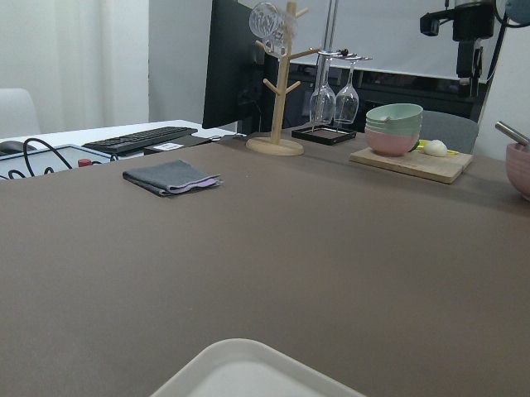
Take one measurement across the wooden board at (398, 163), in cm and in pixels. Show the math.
Physical span ≈ 27.1 cm
Opposite edges: (350, 160), (464, 169)
Span in pixels = √((464 - 350)² + (169 - 160)²) = 114 px
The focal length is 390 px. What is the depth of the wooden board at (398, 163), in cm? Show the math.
Depth = focal length · physical span / span in pixels = 390 · 27.1 / 114 = 92.7 cm
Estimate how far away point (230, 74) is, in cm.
101.3
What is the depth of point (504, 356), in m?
0.325
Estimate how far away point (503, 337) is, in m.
0.347
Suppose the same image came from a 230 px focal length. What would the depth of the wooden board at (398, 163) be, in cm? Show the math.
Depth = focal length · physical span / span in pixels = 230 · 27.1 / 114 = 54.7 cm
